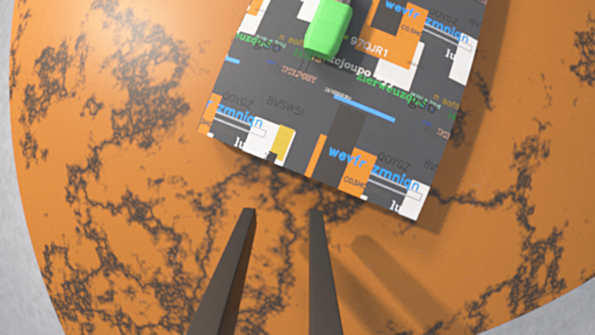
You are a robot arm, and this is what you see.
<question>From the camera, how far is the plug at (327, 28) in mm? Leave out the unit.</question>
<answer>145</answer>
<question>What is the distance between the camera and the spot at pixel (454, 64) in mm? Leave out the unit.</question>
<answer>151</answer>
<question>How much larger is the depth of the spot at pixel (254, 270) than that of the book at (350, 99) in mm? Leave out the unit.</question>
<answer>30</answer>
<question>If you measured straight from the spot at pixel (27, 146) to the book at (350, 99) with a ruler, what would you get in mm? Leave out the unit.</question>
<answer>283</answer>
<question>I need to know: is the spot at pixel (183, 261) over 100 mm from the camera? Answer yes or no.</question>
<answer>yes</answer>
